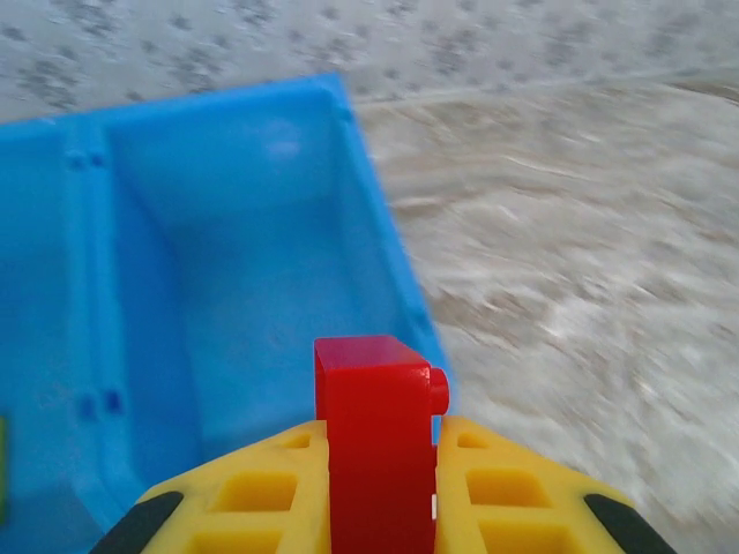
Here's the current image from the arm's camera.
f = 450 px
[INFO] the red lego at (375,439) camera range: 3.1 inches
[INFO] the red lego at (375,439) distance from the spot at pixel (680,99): 21.5 inches
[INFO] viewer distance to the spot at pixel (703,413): 12.7 inches
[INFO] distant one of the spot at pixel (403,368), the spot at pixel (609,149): the spot at pixel (609,149)
